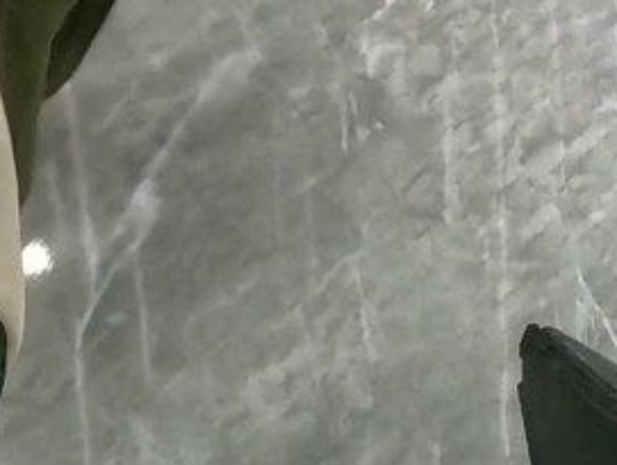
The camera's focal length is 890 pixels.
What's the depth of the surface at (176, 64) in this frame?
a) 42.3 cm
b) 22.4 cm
a)

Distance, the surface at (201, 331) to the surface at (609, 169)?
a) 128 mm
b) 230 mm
b)

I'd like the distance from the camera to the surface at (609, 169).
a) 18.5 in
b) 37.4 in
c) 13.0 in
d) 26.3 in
a)

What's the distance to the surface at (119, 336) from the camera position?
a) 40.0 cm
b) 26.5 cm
a)

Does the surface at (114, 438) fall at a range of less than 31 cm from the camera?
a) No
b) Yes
a)

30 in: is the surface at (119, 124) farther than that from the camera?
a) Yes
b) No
b)

